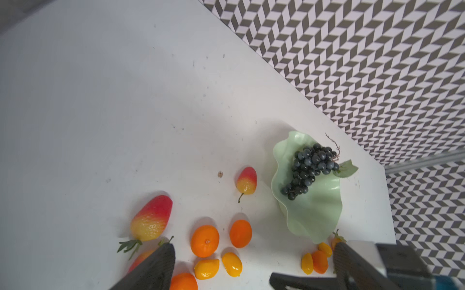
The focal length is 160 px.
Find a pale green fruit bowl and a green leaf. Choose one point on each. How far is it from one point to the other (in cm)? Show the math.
Pale green fruit bowl: pixel (312, 213), depth ≈ 38.9 cm
Green leaf: pixel (347, 168), depth ≈ 36.2 cm
Offset across the image ≈ 12.2 cm
Depth offset = 38.9 − 36.2 = 2.7 cm
Straight-line distance = √(offset across the image² + depth offset²) = √(12.2² + 2.7²) = 12.5 cm
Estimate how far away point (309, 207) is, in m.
0.399
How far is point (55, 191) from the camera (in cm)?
19.2
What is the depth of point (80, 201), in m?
0.202
